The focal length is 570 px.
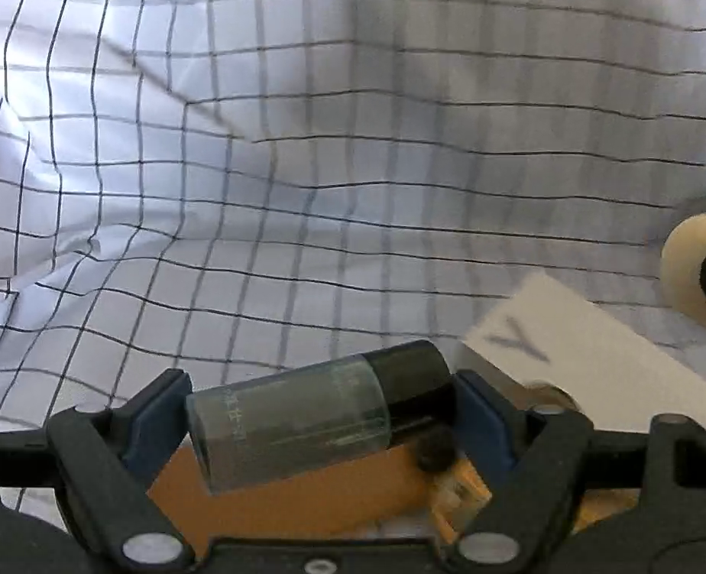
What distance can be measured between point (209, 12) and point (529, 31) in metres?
0.23

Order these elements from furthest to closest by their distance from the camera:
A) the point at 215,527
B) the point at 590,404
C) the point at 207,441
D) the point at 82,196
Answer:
the point at 82,196, the point at 590,404, the point at 215,527, the point at 207,441

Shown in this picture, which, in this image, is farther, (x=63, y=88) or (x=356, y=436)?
(x=63, y=88)

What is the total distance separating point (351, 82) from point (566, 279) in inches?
9.26

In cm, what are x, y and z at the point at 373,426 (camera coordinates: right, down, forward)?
(0.5, 3.2, 12.8)

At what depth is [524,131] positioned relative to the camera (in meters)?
0.43

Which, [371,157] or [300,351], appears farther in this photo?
[371,157]

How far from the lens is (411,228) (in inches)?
19.11

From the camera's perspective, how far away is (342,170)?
1.475ft

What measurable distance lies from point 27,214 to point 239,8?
0.23 m

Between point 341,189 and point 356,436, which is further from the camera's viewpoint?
point 341,189

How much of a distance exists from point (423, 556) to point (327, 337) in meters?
0.33

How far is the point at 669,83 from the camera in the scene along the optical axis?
15.38 inches

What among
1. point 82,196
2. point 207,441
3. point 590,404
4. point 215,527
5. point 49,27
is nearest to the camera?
point 207,441

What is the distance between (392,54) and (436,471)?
0.28m

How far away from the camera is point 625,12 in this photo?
36.6 centimetres

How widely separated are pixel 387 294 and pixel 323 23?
203mm

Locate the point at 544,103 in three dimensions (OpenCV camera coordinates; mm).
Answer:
(152, -142, 414)

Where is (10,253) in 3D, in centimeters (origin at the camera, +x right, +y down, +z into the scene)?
(-25.6, -2.2, 37.1)

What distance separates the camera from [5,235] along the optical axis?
14.62 inches

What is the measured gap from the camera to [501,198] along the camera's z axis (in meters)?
0.46

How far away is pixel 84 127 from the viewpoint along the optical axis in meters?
0.38

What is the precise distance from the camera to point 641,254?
1.550 ft
